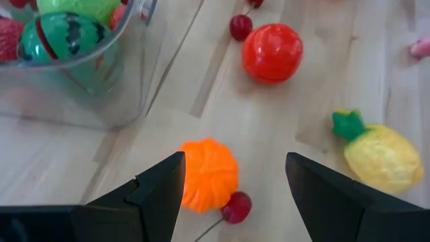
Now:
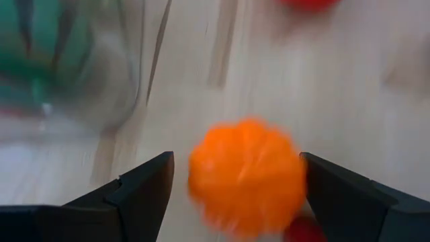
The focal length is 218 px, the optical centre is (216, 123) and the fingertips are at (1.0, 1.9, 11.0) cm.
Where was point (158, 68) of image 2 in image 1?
[158, 96]
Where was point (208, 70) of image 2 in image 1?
[192, 105]
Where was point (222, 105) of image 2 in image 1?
[196, 129]
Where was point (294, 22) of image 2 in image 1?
[254, 87]
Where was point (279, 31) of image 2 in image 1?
[243, 90]
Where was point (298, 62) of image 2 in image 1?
[250, 113]
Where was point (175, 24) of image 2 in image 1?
[176, 69]
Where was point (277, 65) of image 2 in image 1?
[237, 111]
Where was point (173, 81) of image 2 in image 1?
[167, 107]
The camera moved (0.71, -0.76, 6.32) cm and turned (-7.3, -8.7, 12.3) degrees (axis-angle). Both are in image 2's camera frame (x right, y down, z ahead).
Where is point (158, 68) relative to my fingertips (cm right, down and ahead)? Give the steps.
Match in image 1: (158, 96)
Lens distortion: small
Without the rotation = (158, 96) rotated by (7.3, 8.7, -12.3) degrees = (184, 78)
Disparity in x = 184 − 158 = 26 px
Pixels from centre = 184 − 216 = -32 px
Depth = (focal length × move right − pixels from centre × move ahead) ÷ disparity = (218 × 0.71 − (-32) × 6.32) ÷ 26 = (154.78 − (-202.24)) ÷ 26 = 357.02 ÷ 26 = 13.7 cm
Right of the camera = (x − centre x) × depth ÷ focal length = (158 − 216) × 13.7 ÷ 218 = -3.6 cm
Down from the camera = (y − centre y) × depth ÷ focal length = (68 − 123) × 13.7 ÷ 218 = -3.5 cm
Offset = (right, down, depth) − fingertips = (-3.6, -3.5, 13.7) − (1.0, 1.9, 11.0) = (-4.6, -5.4, 2.7) cm
Would closing now pinch that exact spot? no
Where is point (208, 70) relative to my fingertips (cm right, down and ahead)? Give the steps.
Match in image 1: (192, 105)
Lens distortion: small, but the parallax is too slight for a reliable depth
Depth ≈ 13.1 cm
Right of the camera = (x − centre x) × depth ÷ focal length = (208 − 216) × 13.1 ÷ 218 = -0.5 cm
Down from the camera = (y − centre y) × depth ÷ focal length = (70 − 123) × 13.1 ÷ 218 = -3.2 cm
Offset = (right, down, depth) − fingertips = (-0.5, -3.2, 13.1) − (1.0, 1.9, 11.0) = (-1.5, -5.1, 2.1) cm
Would closing now pinch that exact spot? no
